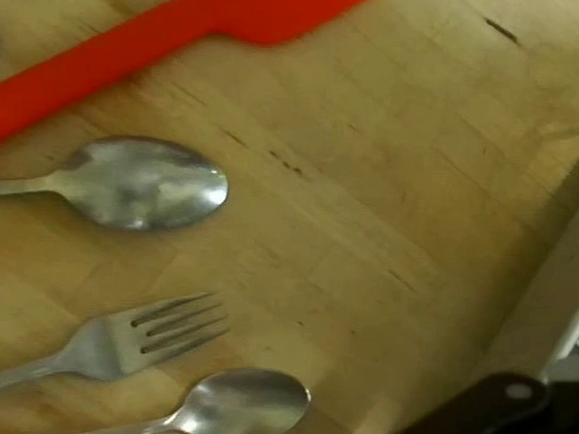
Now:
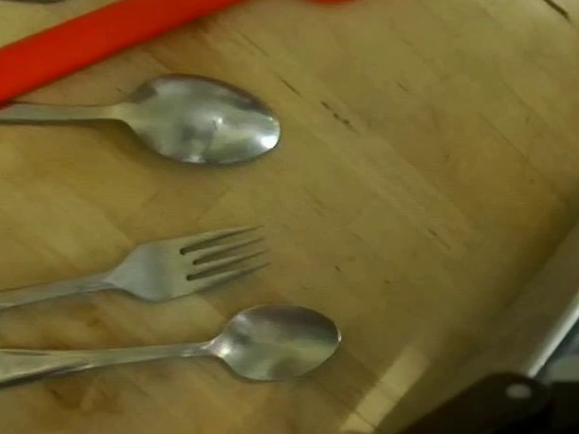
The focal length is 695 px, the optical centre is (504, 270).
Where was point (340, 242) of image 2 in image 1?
[301, 295]
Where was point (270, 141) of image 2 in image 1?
[218, 197]
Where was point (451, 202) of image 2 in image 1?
[412, 242]
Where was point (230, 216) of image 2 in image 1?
[182, 280]
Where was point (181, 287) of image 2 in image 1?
[136, 361]
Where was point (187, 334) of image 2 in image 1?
[146, 410]
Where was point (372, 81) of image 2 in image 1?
[321, 125]
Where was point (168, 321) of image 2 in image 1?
[125, 398]
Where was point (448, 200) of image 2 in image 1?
[409, 241]
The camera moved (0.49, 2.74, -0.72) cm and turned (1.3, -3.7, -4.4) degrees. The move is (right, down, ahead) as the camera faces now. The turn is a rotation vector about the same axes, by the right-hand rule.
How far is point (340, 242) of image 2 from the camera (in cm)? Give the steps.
In image 1: (301, 295)
Lens distortion: small
Without the rotation = (301, 295) rotated by (-1.3, 3.7, 4.4) degrees = (347, 297)
Parallax in y = 297 - 242 = 55 px
Pixels from centre = 297 - 270 = 27 px
Depth = (focal length × move down - pixels from centre × move ahead) / parallax = (695 × 2.74 - 27 × (-0.72)) / 55 = (1904.3 - (-19.44)) / 55 = 1923.74 / 55 = 35.0 cm
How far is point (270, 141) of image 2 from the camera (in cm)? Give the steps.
In image 1: (218, 197)
Lens distortion: small
Without the rotation = (218, 197) rotated by (-1.3, 3.7, 4.4) degrees = (275, 195)
Parallax in y = 195 - 141 = 54 px
Pixels from centre = 195 - 270 = -75 px
Depth = (focal length × move down - pixels from centre × move ahead) / parallax = (695 × 2.74 - (-75) × (-0.72)) / 54 = (1904.3 - 54) / 54 = 1850.3 / 54 = 34.3 cm
